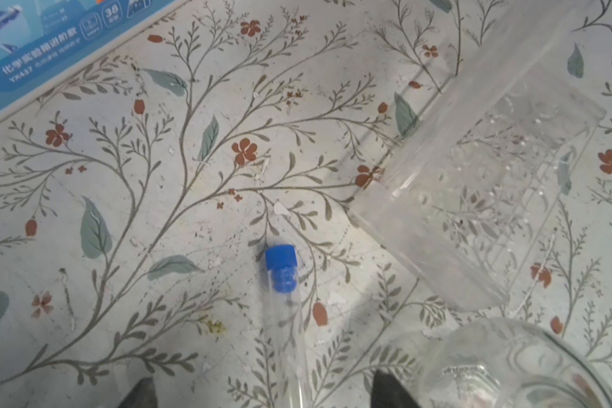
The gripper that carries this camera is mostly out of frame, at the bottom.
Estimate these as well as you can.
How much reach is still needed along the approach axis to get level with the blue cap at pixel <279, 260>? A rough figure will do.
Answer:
0.08 meters
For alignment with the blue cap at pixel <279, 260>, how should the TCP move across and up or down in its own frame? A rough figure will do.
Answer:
right: 0.01 meters, down: 0.02 meters
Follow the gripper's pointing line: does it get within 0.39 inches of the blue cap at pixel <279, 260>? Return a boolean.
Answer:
false
